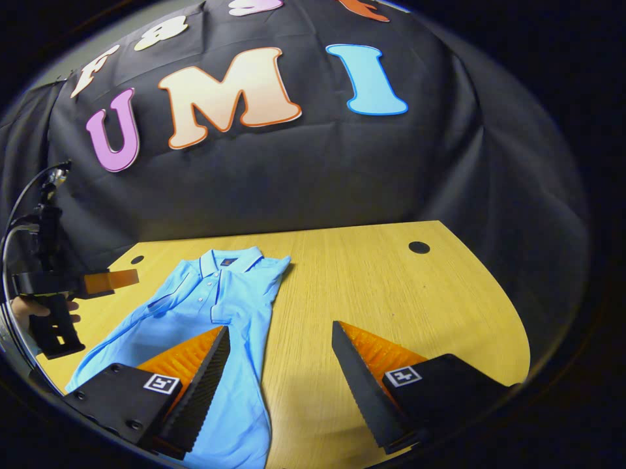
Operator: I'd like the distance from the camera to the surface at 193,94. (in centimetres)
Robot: 34.4 centimetres
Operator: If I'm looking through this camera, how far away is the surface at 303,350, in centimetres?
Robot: 25.3 centimetres
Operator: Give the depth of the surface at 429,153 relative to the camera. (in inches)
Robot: 18.7 inches
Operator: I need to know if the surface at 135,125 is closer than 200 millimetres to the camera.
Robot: no
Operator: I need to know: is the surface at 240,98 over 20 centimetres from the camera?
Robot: yes
